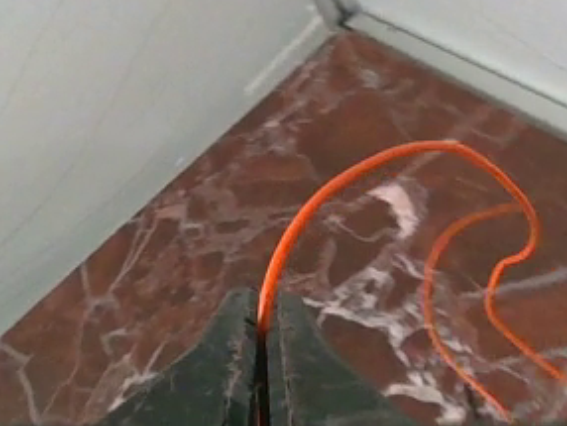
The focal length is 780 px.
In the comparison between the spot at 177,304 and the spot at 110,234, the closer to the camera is the spot at 177,304.
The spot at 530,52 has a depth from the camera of 61 cm.
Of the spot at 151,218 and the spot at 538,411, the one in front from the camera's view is the spot at 538,411.
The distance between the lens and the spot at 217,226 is 73 cm.
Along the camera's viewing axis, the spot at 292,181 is 72 cm out.
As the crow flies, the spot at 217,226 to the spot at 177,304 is 8 cm.
